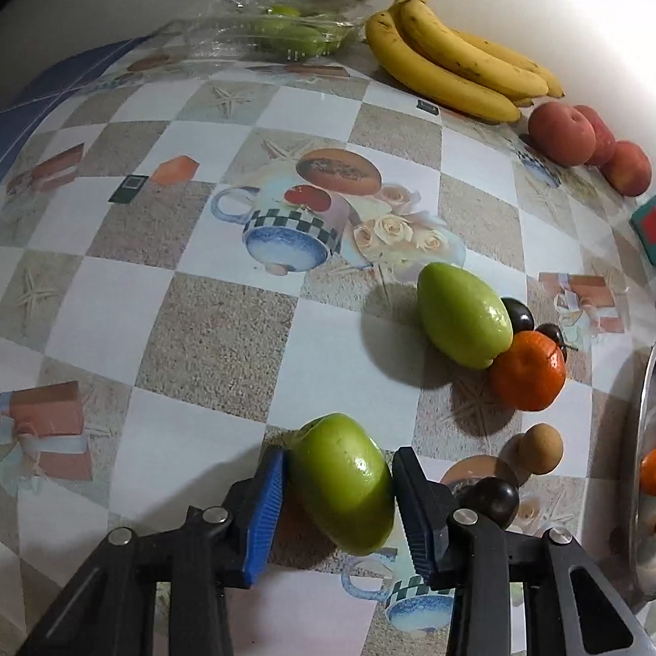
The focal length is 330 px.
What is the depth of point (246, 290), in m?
0.151
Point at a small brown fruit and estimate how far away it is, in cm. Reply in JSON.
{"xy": [537, 446], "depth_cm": 13.5}
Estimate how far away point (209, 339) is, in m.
0.143
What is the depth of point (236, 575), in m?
0.061
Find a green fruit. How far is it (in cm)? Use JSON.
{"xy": [341, 494], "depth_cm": 10.1}
